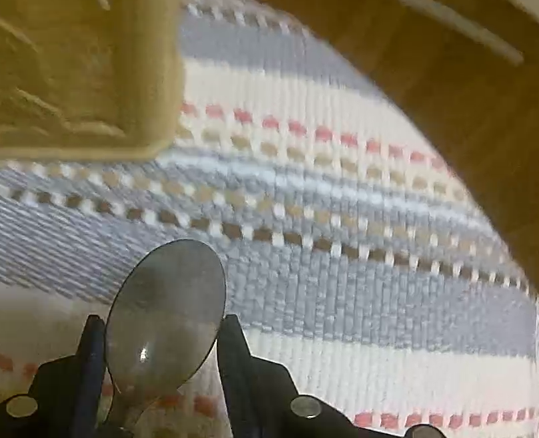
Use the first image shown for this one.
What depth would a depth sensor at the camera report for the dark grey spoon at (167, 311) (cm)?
12.0 cm
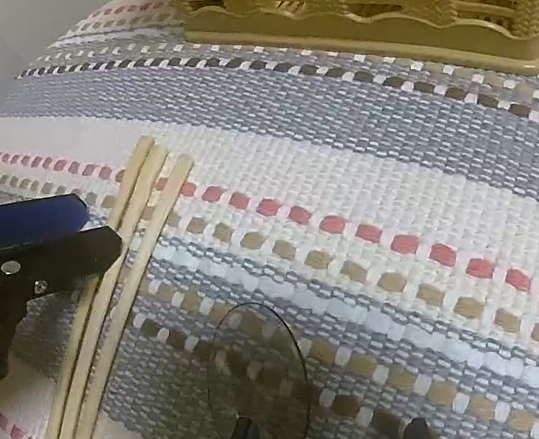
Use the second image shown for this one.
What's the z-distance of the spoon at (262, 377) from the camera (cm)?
14.2 cm
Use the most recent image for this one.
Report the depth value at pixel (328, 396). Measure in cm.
13.2 cm
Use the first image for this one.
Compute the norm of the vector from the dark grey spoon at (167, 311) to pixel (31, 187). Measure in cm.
8.0 cm
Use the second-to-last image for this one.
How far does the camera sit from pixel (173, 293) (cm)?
12.4 cm
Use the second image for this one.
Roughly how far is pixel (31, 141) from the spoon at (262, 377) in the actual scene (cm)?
21.2 cm
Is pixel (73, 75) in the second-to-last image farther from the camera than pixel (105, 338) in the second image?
no
